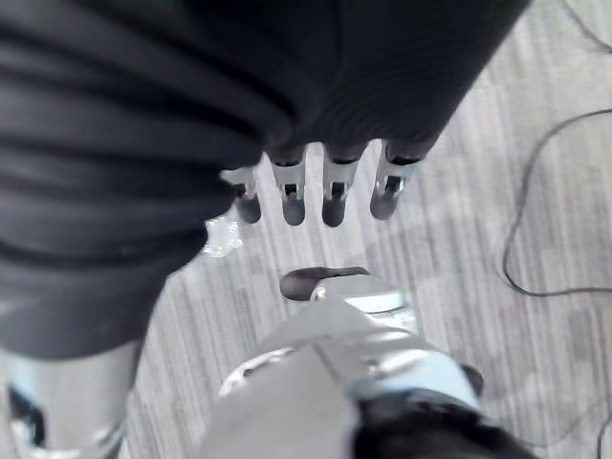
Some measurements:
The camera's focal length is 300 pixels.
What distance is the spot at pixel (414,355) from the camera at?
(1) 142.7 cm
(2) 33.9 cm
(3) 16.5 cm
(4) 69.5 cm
(3)
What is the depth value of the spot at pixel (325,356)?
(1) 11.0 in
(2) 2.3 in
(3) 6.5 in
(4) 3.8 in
(3)
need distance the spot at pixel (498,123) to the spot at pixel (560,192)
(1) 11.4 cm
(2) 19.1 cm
(2)
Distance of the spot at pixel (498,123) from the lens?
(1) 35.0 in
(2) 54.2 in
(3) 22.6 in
(3)
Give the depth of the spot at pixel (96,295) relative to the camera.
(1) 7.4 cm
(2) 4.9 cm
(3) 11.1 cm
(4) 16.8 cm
(1)
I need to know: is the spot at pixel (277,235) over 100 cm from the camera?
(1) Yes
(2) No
(2)
